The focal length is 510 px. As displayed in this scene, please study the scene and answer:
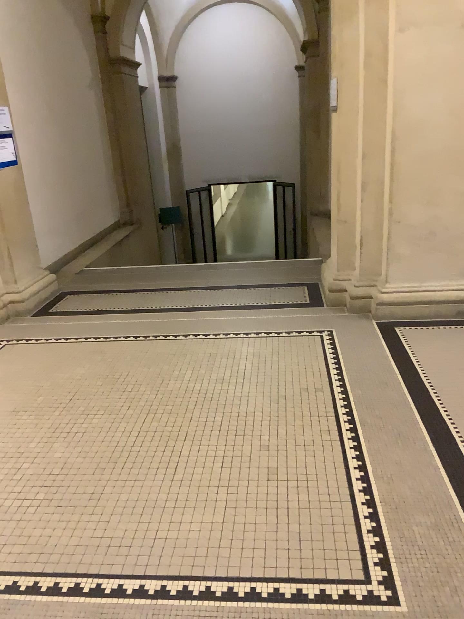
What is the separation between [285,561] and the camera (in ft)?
6.26

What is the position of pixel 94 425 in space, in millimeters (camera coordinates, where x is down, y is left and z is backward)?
(689, 767, -2881)

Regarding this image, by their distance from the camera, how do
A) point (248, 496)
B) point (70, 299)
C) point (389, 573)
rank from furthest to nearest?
point (70, 299)
point (248, 496)
point (389, 573)

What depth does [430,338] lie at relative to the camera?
11.8 feet

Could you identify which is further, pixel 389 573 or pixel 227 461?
pixel 227 461

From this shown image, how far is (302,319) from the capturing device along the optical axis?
4.18 m

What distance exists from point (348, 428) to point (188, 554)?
1.09 m

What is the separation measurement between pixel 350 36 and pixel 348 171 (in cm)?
98

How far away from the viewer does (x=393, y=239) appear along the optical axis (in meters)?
3.95

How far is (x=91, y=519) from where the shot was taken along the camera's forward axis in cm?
218

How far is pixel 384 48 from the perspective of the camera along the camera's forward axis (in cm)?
353

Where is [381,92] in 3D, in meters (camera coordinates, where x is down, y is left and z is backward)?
(-1.50, -1.07, -3.65)

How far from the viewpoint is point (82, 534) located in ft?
6.91

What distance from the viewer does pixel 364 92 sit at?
3.80 meters

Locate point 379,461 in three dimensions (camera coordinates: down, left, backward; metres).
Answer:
(0.74, -0.70, -2.40)

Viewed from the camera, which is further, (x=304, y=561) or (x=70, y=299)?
(x=70, y=299)

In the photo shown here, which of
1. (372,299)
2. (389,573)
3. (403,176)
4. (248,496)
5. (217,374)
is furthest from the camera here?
(372,299)

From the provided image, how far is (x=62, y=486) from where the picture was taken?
2404mm

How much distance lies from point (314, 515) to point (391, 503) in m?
0.33

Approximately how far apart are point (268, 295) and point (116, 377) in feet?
5.95

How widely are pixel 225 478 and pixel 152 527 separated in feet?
1.34

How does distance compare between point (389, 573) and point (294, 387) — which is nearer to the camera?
point (389, 573)

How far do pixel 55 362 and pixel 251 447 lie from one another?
71.2 inches
